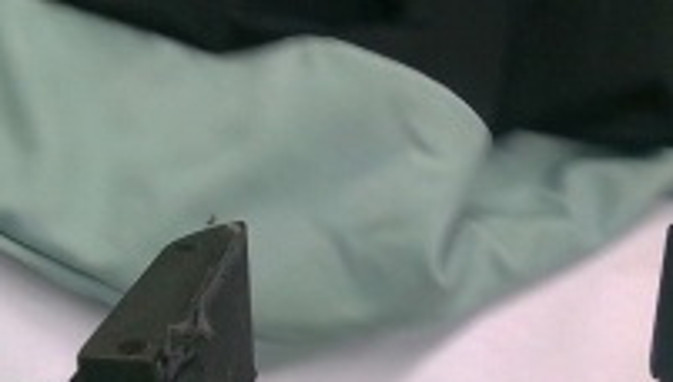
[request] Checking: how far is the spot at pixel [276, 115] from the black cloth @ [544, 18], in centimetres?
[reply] 9.6 centimetres
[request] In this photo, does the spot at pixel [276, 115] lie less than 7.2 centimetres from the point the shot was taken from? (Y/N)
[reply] N
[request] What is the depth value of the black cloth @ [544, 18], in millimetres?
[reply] 217 millimetres
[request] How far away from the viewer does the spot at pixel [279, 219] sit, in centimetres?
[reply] 16.1 centimetres
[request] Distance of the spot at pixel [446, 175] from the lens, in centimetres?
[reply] 16.1 centimetres
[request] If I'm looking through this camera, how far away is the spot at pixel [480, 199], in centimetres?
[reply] 20.5 centimetres
